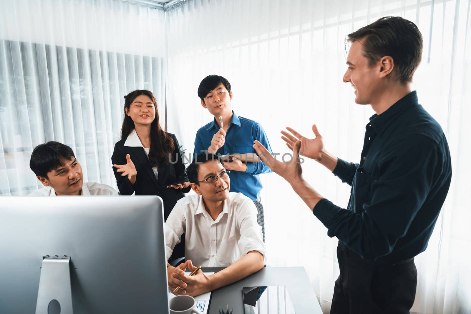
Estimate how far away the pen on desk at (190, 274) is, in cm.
113.2
